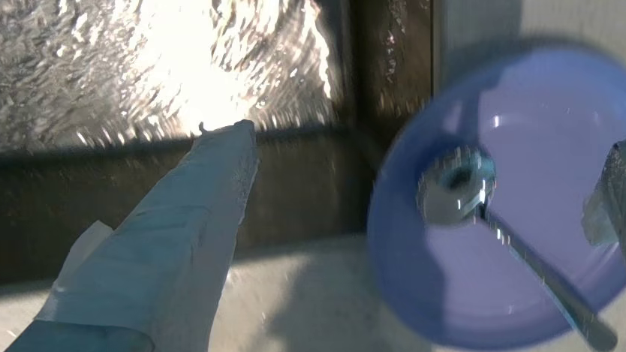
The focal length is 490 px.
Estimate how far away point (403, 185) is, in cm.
28.6
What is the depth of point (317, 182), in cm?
39.7
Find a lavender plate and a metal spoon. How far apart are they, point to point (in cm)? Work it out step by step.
Lavender plate: at (553, 103), depth ≈ 30.0 cm
Metal spoon: at (457, 184), depth ≈ 29.2 cm
Offset across the image ≈ 7.9 cm
Depth offset = 30.0 - 29.2 = 0.8 cm
Total distance = sqrt(offset across the image^2 + depth offset^2) = sqrt(7.9^2 + 0.8^2) = 7.9 cm
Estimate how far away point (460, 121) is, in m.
0.288
